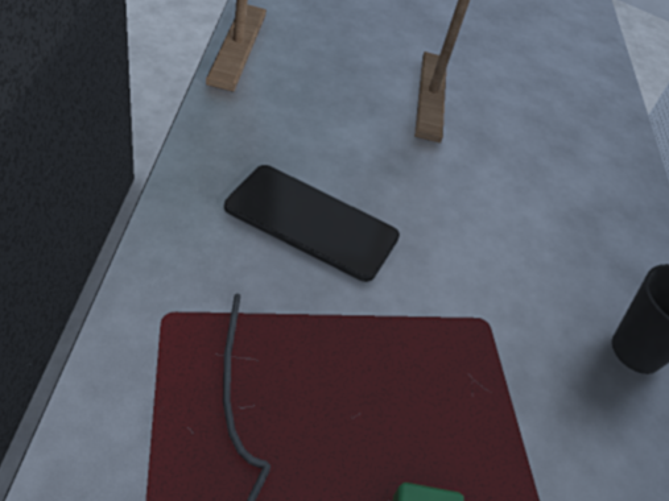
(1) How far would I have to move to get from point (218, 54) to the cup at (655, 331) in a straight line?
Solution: 20.6 in
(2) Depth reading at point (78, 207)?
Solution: 50.7 in
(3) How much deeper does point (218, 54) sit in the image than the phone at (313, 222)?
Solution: 5.2 in
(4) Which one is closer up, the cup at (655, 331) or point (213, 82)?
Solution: The cup at (655, 331)
